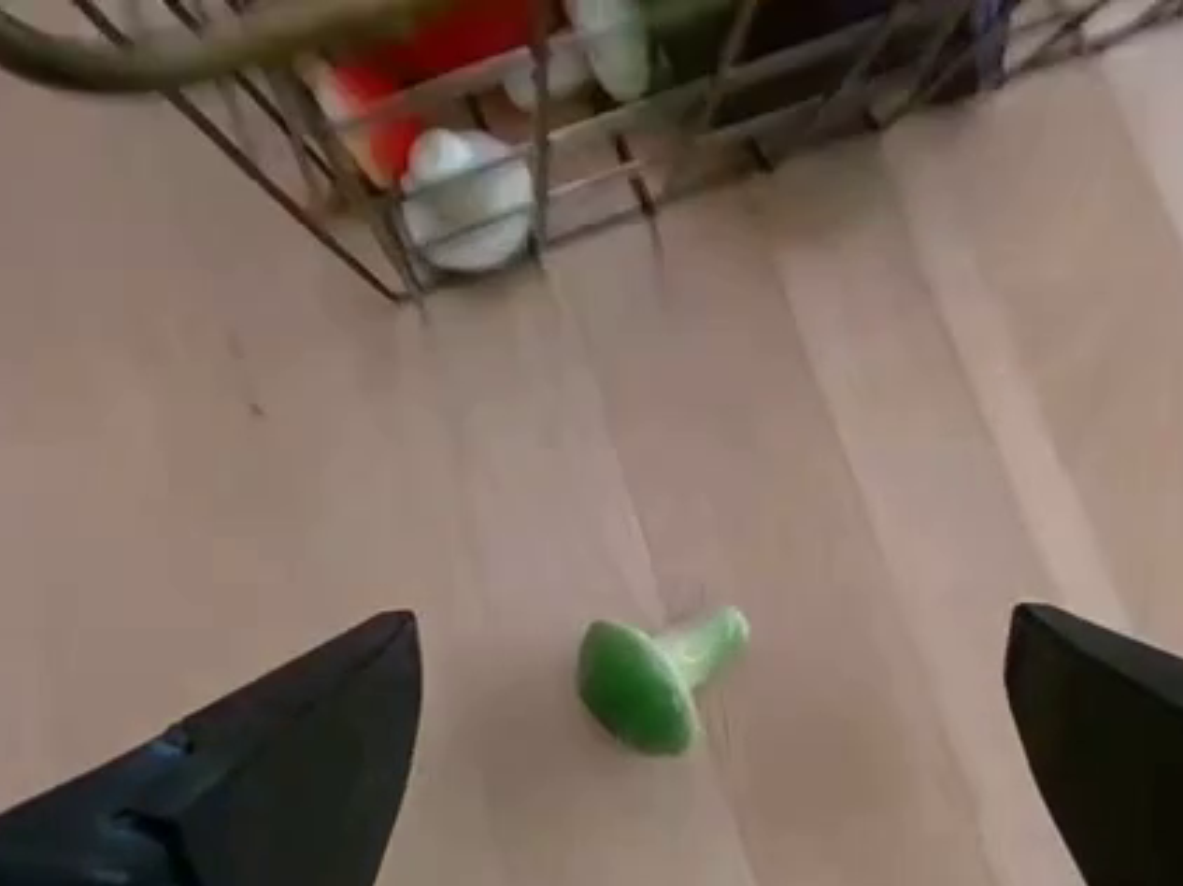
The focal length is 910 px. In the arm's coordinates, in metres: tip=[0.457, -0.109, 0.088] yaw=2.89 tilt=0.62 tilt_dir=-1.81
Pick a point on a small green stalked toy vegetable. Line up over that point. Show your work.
Small green stalked toy vegetable: pixel (654, 677)
Spot straight below the gripper: (673, 692)
Gap right in the image ~ -0.004 m
Gap up in the image ~ 0.003 m
Image right, in the arm's axes = (cos(yaw), sin(yaw)) = (cos(2.89), sin(2.89)) = (-0.969, 0.249)
Image up, in the arm's axes = (-sin(yaw), cos(yaw)) = (-0.249, -0.969)
Move = gap right * image right + gap up * image up = -0.004 * (-0.969, 0.249) + 0.003 * (-0.249, -0.969) = (0.003, -0.004) m
Target = tip + move = (0.457, -0.109) + (0.003, -0.004) = (0.460, -0.113) m
Length of the move = sqrt(0.003**2 + (-0.004)**2) = 0.005 m
Lined up before the move (within 0.02 m)? 0.005 < 0.02, so yes
